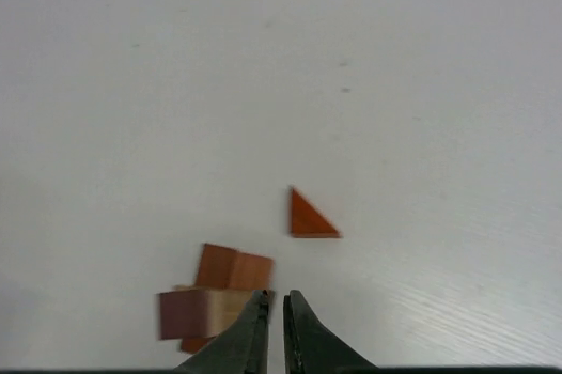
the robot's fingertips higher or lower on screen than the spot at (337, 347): higher
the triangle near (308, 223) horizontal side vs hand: right
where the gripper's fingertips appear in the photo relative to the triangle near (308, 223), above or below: below
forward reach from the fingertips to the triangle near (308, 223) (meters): 0.15
